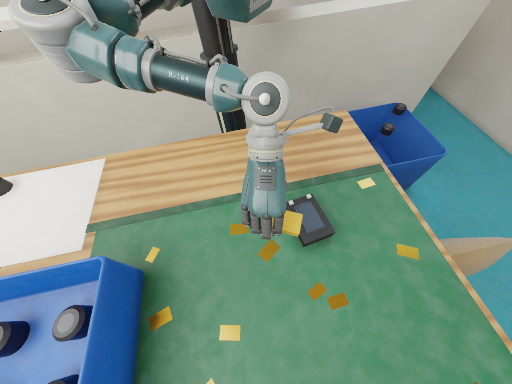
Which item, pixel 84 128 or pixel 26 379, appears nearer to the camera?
pixel 26 379

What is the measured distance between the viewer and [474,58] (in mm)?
1642

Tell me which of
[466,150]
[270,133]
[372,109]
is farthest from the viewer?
[466,150]

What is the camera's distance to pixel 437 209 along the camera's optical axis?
4.424 ft

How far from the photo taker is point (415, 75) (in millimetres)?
1346

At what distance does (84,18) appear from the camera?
27.5 cm

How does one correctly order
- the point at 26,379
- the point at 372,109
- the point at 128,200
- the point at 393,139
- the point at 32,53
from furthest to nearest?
1. the point at 393,139
2. the point at 372,109
3. the point at 32,53
4. the point at 128,200
5. the point at 26,379

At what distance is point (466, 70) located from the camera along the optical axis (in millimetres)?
1712

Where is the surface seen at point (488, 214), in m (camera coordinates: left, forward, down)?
(-1.535, 1.308, 0.149)

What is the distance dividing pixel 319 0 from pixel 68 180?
1.740 metres

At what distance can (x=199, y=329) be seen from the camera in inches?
17.93

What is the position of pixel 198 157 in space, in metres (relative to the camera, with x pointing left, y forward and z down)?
(0.214, 0.738, -0.129)

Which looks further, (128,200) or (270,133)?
(128,200)

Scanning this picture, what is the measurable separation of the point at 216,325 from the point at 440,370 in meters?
0.465

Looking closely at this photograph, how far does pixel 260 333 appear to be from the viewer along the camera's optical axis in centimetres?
44.4

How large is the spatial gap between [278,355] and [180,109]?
4.160ft

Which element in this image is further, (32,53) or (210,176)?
(32,53)

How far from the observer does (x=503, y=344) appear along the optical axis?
16.10 inches

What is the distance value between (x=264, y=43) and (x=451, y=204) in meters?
1.587

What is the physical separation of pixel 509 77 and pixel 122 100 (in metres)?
2.662

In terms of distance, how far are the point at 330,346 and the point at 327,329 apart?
0.030 meters

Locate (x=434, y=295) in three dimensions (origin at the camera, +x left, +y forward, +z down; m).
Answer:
(-0.415, 0.461, 0.241)

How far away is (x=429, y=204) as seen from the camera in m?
1.371
